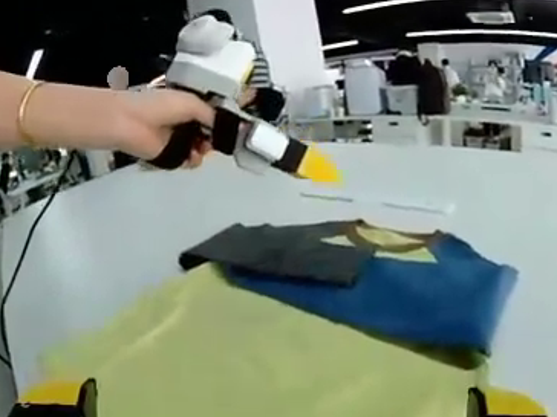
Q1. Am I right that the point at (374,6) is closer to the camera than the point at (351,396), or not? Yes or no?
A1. no

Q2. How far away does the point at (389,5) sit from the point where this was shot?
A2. Approximately 4126 mm.

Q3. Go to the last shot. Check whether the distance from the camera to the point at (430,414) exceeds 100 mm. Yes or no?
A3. yes

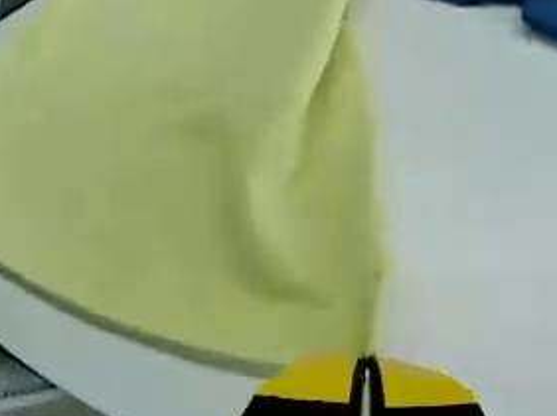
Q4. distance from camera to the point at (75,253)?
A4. That's 170 mm.

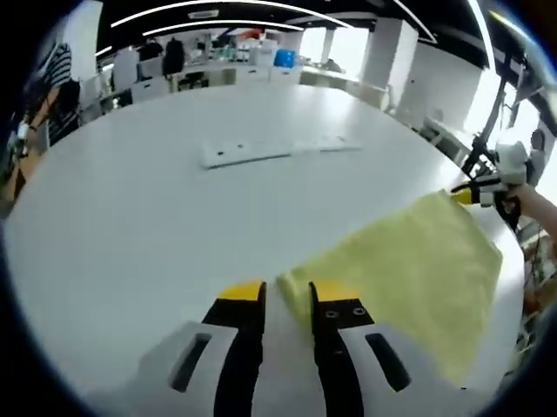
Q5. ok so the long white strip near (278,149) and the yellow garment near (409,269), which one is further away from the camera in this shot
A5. Farther: the long white strip

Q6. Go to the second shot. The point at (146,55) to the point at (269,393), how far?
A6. Estimated: 204 mm.

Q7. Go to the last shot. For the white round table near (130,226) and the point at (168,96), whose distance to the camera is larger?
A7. The point at (168,96) is the farther one.

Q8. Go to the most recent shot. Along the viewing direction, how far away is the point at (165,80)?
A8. The depth is 1214 mm.

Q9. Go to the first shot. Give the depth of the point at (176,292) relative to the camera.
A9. Estimated at 351 mm.

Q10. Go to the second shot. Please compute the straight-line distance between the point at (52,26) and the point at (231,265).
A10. Straight line: 275 mm.

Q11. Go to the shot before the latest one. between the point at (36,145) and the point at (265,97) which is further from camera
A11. Probably the point at (36,145).

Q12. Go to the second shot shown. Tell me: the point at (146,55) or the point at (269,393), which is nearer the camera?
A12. The point at (269,393) sits closer.

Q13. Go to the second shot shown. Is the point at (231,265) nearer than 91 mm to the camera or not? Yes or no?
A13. no

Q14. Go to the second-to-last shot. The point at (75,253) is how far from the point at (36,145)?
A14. ~87 mm

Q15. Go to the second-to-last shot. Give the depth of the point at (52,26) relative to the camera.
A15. Around 286 mm.

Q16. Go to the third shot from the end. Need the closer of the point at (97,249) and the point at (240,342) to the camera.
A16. Should be the point at (240,342).

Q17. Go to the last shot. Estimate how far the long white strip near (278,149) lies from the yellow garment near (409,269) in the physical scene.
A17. Approximately 241 mm.

